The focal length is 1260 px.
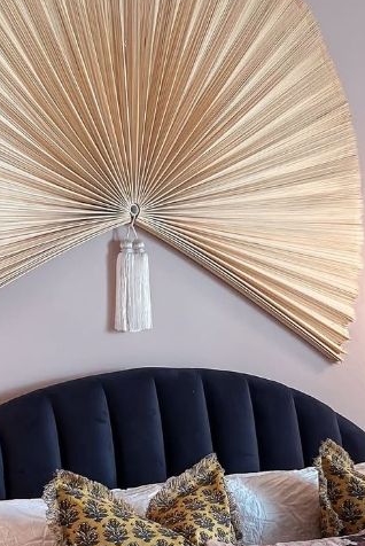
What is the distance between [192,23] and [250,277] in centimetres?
66

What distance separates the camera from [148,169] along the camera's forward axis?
311 centimetres

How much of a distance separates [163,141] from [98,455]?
0.79 m

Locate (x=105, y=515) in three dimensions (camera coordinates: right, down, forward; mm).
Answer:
(-152, 475, 2450)

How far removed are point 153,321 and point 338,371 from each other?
66 centimetres

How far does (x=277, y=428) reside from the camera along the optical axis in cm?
323

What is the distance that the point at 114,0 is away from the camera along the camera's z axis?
10.1 feet

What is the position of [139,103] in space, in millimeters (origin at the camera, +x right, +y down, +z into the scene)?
(-104, -412, 3110)

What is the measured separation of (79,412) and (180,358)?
1.35 feet

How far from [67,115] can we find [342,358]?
43.4 inches

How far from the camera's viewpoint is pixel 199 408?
310 cm

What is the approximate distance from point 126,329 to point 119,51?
0.67m

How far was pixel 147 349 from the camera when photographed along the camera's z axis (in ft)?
10.4

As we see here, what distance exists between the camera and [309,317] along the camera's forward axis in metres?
3.45

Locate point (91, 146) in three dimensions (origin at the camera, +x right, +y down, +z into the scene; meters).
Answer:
(-0.22, -0.30, 3.02)

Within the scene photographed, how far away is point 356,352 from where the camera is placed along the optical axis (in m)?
3.61

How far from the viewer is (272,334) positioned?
341cm

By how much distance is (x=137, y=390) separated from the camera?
301 centimetres
